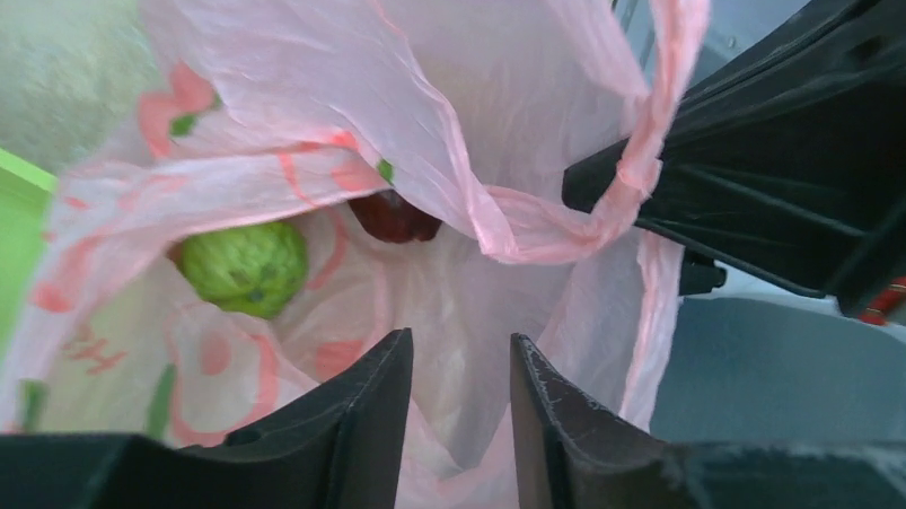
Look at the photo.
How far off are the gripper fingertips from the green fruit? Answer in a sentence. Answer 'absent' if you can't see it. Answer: Distance is 18.4cm.
